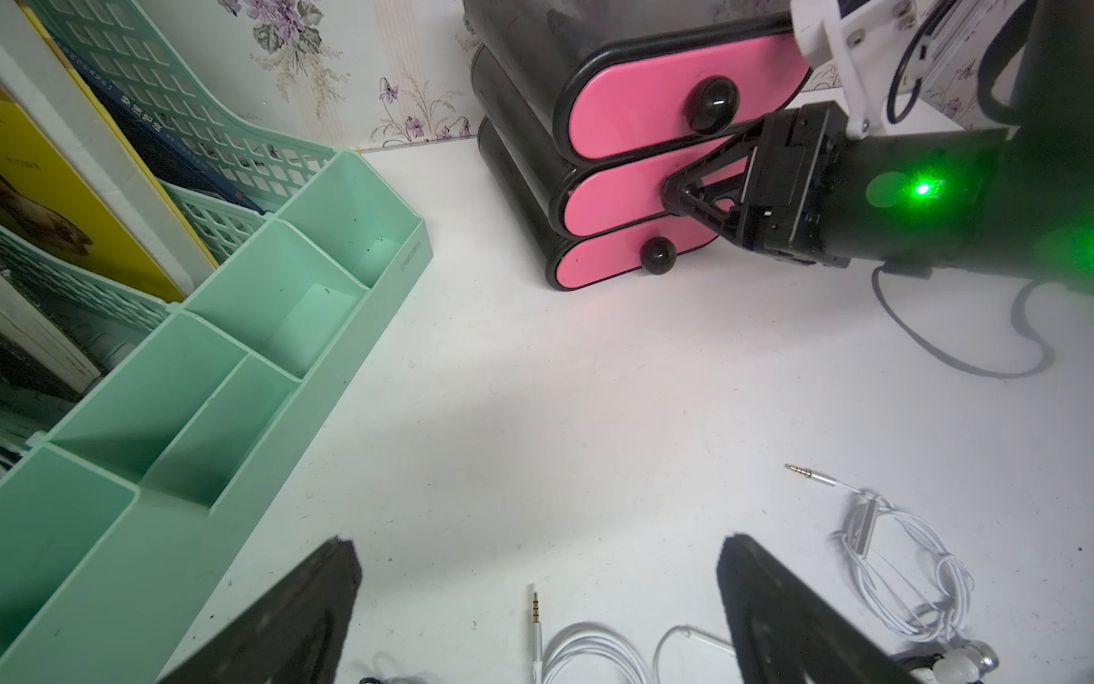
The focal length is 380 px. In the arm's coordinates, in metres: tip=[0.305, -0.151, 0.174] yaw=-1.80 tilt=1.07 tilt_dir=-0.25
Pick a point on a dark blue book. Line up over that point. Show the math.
Dark blue book: pixel (172, 162)
Spot straight below the gripper: (529, 593)
Offset right in the picture ≈ -0.281 m
Offset up in the picture ≈ 0.263 m
Picture right, in the arm's axes = (cos(yaw), sin(yaw)) = (cos(-1.80), sin(-1.80)) = (-0.227, -0.974)
Picture up, in the arm's axes = (-sin(yaw), cos(yaw)) = (0.974, -0.227)
Move = offset right · picture right + offset up · picture up = -0.281 · (-0.227, -0.974) + 0.263 · (0.974, -0.227) = (0.320, 0.214) m
Goal = tip + move = (0.305, -0.151) + (0.320, 0.214) = (0.625, 0.063) m
Length of the move = √(0.320² + 0.214²) = 0.385 m
Lined up before moving (within 0.02 m)? 0.385 ≥ 0.02, so no
